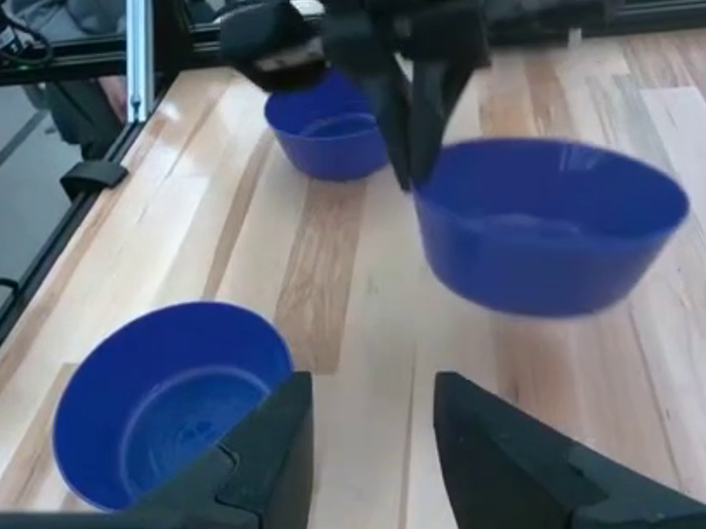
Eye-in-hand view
**Sideways distance, fingertips to the blue mini bowl seen at (x=320, y=117)?**
My estimate is 1.1cm to the left.

**Tool tip moves 60cm along its heading. Still short of the blue mini bowl seen at (x=320, y=117) afterwards? Answer yes or no.**
No

